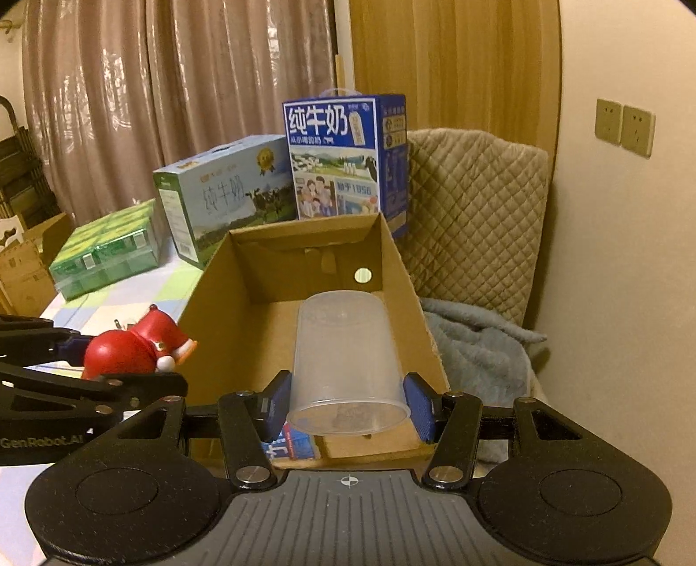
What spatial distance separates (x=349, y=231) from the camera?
0.438m

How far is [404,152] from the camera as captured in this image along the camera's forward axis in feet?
1.864

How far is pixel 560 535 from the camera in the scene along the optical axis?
0.033 metres

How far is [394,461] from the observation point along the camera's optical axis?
16.0 centimetres

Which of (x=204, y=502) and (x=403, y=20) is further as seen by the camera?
(x=403, y=20)

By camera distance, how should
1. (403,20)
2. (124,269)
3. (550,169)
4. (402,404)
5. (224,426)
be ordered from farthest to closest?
(550,169) > (124,269) > (403,20) > (402,404) > (224,426)

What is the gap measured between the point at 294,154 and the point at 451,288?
46.9cm

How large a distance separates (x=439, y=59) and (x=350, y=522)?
0.752 m

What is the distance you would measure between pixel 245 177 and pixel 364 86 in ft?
1.012

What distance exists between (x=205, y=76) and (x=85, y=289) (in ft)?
3.890

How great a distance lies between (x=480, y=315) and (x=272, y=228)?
0.557 m

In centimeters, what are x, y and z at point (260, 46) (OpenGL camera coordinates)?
(-38.2, 104.6, -114.0)

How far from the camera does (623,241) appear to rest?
19.25 inches

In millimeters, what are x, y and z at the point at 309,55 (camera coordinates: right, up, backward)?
(-171, 1024, -1223)

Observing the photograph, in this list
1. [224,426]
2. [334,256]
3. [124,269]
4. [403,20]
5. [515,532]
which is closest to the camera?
[515,532]

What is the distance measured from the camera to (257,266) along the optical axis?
1.518 ft

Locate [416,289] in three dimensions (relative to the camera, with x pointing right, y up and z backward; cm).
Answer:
(16.0, -1.4, -76.5)

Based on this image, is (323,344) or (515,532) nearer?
(515,532)

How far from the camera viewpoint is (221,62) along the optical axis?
1187mm

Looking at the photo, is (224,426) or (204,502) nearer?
(204,502)

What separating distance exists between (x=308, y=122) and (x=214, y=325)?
0.417 meters

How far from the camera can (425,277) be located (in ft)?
2.473

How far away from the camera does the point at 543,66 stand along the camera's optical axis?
0.548 m
